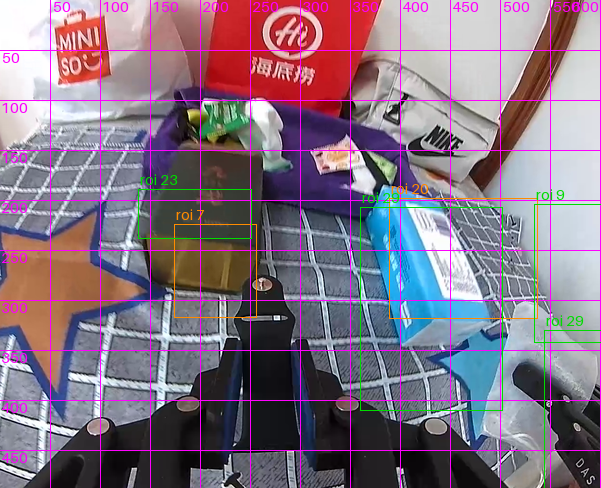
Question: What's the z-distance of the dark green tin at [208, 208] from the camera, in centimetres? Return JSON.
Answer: {"estimate_cm": 19.7}

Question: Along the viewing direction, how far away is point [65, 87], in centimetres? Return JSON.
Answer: {"estimate_cm": 26.1}

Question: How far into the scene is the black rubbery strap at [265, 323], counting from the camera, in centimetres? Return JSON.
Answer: {"estimate_cm": 12.4}

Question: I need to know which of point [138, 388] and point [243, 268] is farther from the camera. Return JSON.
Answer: {"estimate": "point [243, 268]"}

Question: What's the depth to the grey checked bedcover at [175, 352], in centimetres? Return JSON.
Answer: {"estimate_cm": 18.2}

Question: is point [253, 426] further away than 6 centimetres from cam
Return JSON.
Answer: {"estimate": true}

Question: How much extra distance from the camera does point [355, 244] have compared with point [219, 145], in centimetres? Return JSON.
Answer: {"estimate_cm": 5.8}

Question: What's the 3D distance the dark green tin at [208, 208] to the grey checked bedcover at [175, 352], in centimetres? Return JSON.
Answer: {"estimate_cm": 10.4}

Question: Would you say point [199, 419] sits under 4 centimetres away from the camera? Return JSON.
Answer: {"estimate": false}

